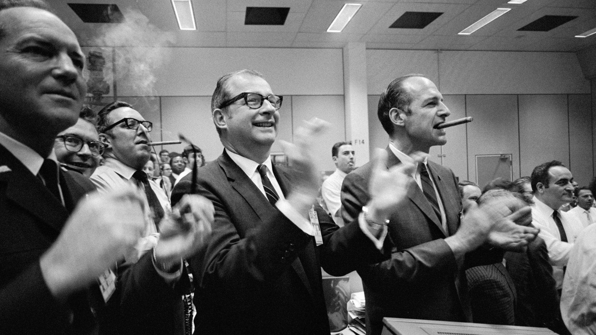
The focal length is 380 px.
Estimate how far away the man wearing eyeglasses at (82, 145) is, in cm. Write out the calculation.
Endpoints: (96, 116), (57, 160)
Actual size ≈ 26.8 cm
Size in pixels = √((96 - 57)² + (160 - 116)²) = 59 px
Distance = focal length × actual size / size in pixels = 380 × 26.8 / 59 = 172.6 cm
